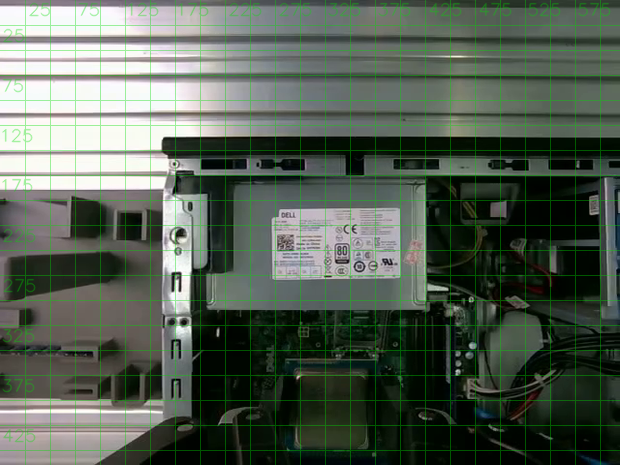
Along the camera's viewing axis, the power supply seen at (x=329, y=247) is 0.232 metres out.
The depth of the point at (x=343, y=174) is 0.223 metres.
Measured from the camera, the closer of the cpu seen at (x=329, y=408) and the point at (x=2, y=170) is the cpu seen at (x=329, y=408).
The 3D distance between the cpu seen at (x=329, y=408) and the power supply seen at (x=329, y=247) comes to 0.103 metres.
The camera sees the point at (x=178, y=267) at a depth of 0.218 metres.
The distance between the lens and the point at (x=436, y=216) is 0.384 metres.
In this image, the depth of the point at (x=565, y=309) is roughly 0.263 metres.
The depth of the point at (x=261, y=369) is 0.370 metres.
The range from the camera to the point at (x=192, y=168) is 0.223 metres.
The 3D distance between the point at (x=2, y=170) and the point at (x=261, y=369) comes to 0.335 metres.
